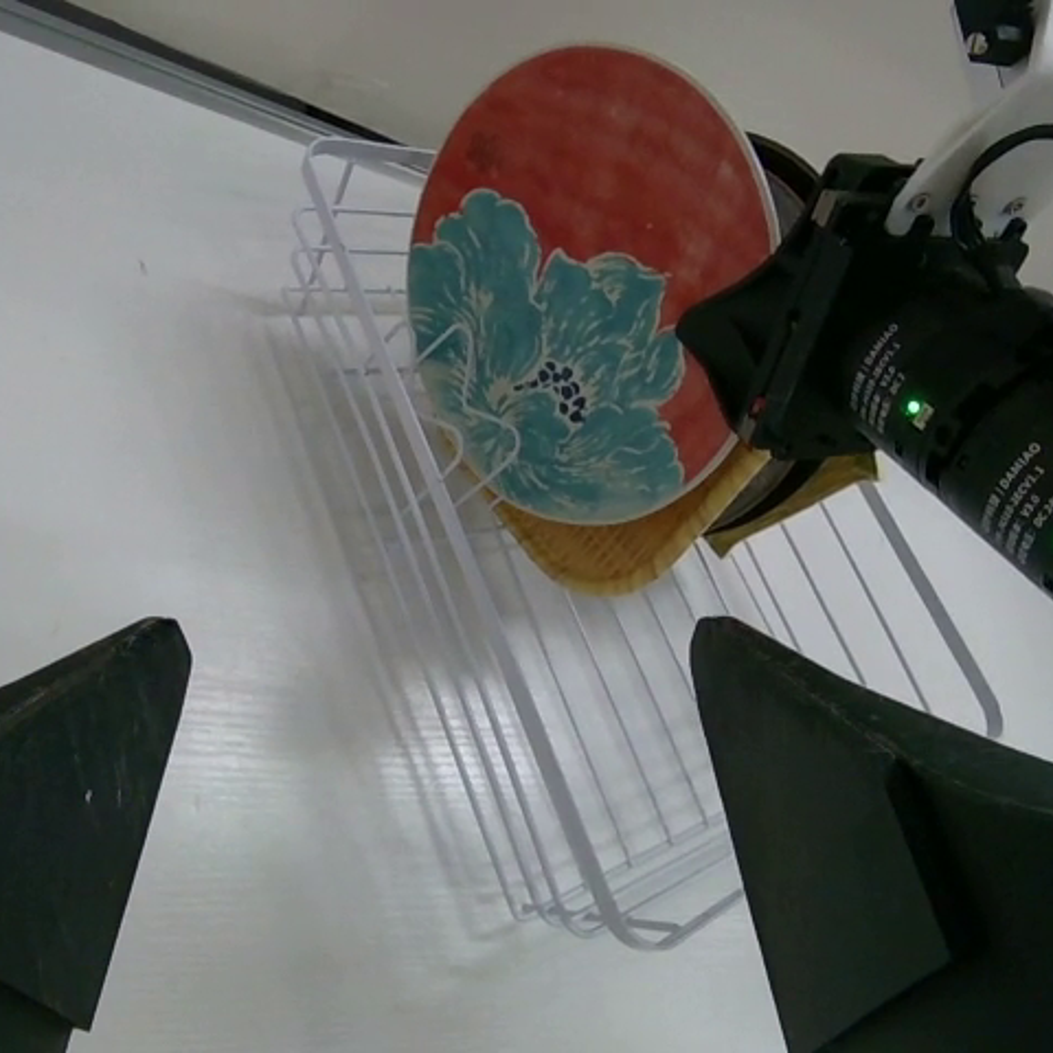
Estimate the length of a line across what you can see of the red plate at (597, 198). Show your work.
Physical span ~ 20.8 cm
Edges: (536, 513), (632, 53)
Span in the image = sqrt((632 - 536)**2 + (513 - 53)**2) = 470 px
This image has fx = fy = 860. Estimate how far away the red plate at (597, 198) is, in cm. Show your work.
Depth = focal length * physical span / span in the image = 860 * 20.8 / 470 = 38.1 cm
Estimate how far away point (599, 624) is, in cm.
52.0
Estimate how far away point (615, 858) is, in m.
0.451
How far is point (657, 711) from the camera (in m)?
0.508
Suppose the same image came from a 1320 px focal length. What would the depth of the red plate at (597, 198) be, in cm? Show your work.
Depth = focal length * physical span / span in the image = 1320 * 20.8 / 470 = 58.4 cm
